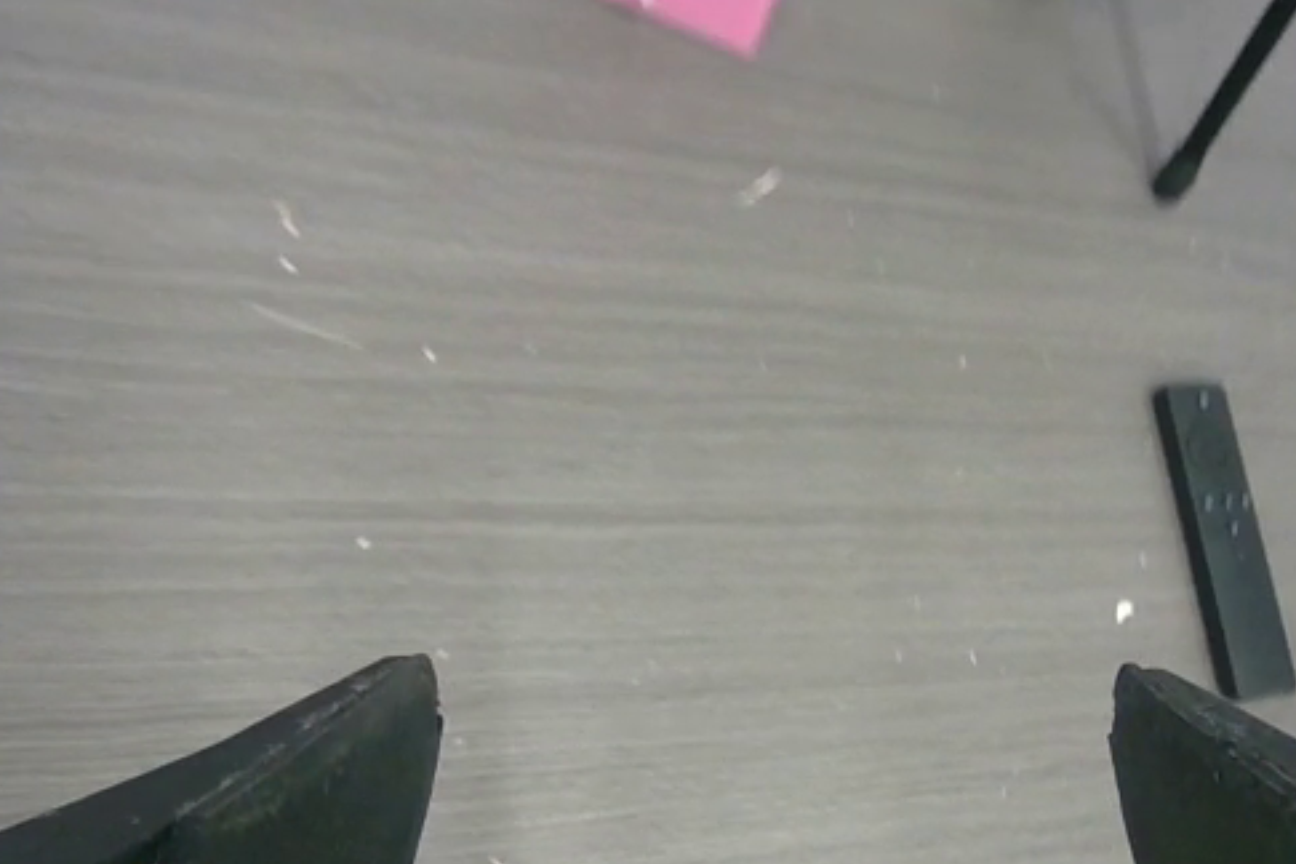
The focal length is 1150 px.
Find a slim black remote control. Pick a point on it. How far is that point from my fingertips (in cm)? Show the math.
Where the fingertips would meet: pixel (767, 686), depth ≈ 14.9 cm
Slim black remote control: pixel (1244, 622), depth ≈ 52.7 cm
Forward = object depth - fingertip depth = 52.7 - 14.9 = 37.8 cm
Right of the fingertips ≈ 21.1 cm
Down from the fingertips ≈ 1.8 cm
Straight-line distance = √(forward² + right² + down²) = √(37.8² + 21.1² + 1.8²) = 43.3 cm
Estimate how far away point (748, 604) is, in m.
0.44
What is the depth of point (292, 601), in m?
0.37
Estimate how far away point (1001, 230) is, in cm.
53.2
